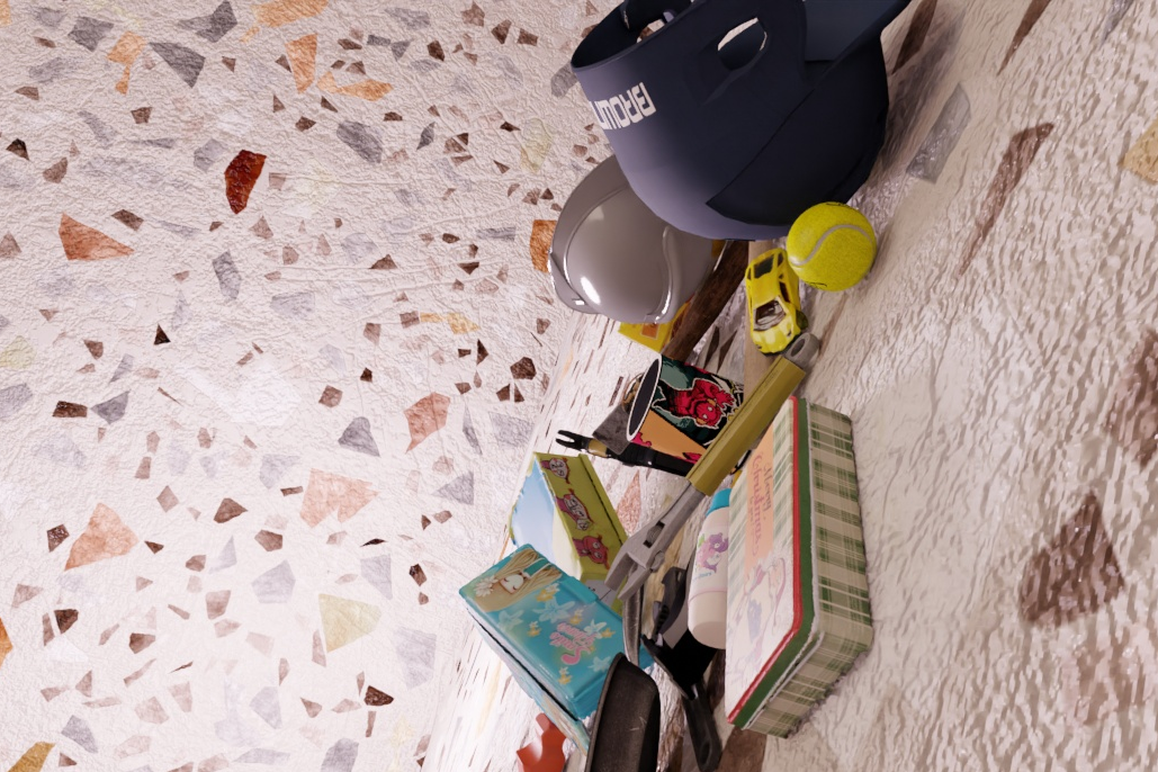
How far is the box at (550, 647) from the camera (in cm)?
103.1
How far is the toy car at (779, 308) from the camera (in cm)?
88.2
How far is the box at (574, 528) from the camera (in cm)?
117.7
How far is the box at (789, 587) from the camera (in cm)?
66.3
